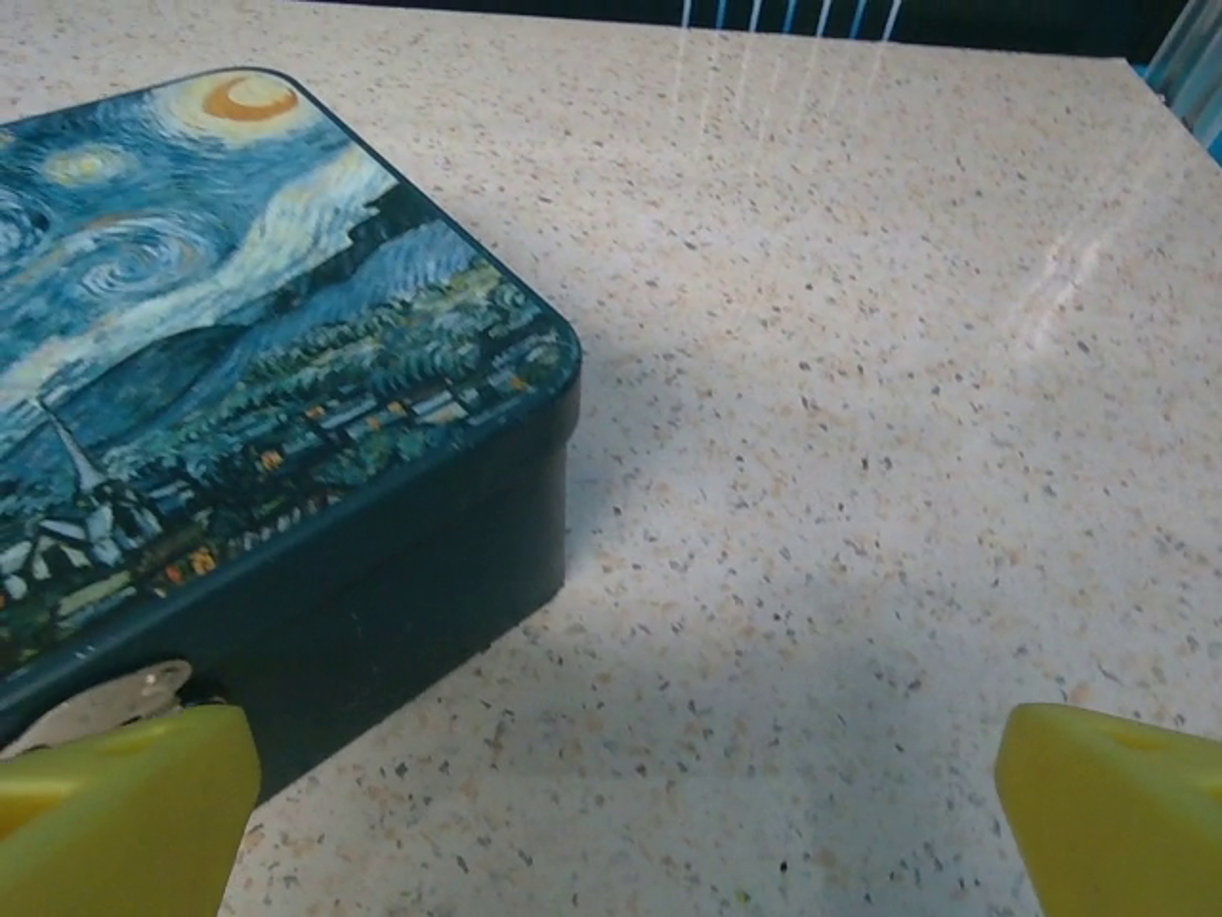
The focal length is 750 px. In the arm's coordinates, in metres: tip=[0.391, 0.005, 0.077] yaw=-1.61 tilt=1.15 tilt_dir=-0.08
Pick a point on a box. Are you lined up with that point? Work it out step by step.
Box: pixel (291, 405)
Spot straight below the gripper: (596, 864)
Gap right in the image ≈ -0.051 m
Gap up in the image ≈ 0.046 m
Image right, in the arm's axes = (cos(yaw), sin(yaw)) = (cos(-1.61), sin(-1.61)) = (-0.039, -0.999)
Image up, in the arm's axes = (-sin(yaw), cos(yaw)) = (0.999, -0.039)
Move = gap right × image right + gap up × image up = -0.051 × (-0.039, -0.999) + 0.046 × (0.999, -0.039) = (0.048, 0.049) m
Goal = tip + move = (0.391, 0.005) + (0.048, 0.049) = (0.439, 0.054) m
Distance to move = √(0.048² + 0.049²) = 0.069 m
Lined up (within 0.02 m)? 0.069 ≥ 0.02, so no
